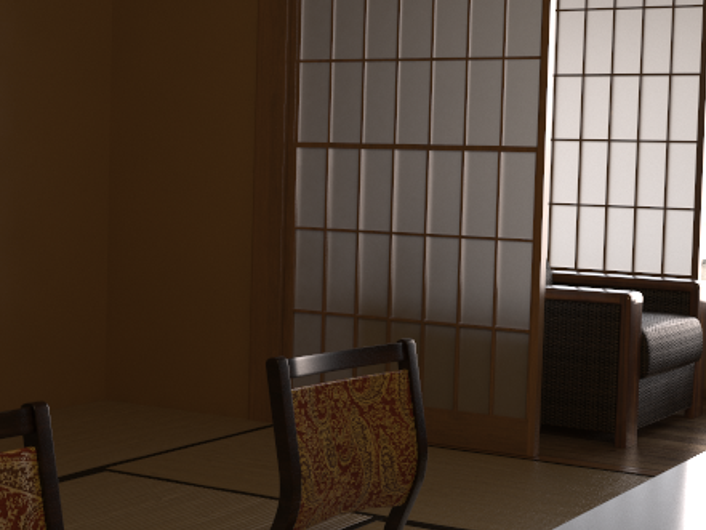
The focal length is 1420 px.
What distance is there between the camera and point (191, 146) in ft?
17.2

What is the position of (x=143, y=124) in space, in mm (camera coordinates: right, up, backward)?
(-789, 531, -5365)

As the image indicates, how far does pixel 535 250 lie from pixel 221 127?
1.31 meters

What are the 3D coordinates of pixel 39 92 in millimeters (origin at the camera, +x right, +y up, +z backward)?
(-1124, 620, -5118)

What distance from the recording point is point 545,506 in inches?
154

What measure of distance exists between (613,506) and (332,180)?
21.4ft

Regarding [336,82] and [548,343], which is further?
[336,82]

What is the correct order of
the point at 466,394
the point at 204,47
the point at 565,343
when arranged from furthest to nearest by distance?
the point at 466,394 → the point at 204,47 → the point at 565,343

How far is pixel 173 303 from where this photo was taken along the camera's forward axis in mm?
5327

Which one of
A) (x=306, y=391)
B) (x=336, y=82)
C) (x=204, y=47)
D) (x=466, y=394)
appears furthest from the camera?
(x=336, y=82)

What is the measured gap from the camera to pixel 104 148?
17.8 ft

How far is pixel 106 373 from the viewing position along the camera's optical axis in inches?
217

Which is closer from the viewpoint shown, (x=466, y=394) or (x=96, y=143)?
(x=96, y=143)

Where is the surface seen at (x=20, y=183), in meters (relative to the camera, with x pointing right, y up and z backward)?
(-1.18, 0.29, -5.07)

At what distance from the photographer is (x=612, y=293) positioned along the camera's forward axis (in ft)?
15.7

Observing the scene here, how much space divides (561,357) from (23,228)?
6.43ft

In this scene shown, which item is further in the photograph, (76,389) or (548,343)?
(76,389)

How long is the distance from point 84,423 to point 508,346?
3096 millimetres

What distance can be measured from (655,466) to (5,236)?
237cm

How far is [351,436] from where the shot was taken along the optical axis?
296 centimetres

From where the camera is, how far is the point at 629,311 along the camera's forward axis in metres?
4.76

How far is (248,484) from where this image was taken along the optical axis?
4.11 m

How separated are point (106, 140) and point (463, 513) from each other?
7.67 ft
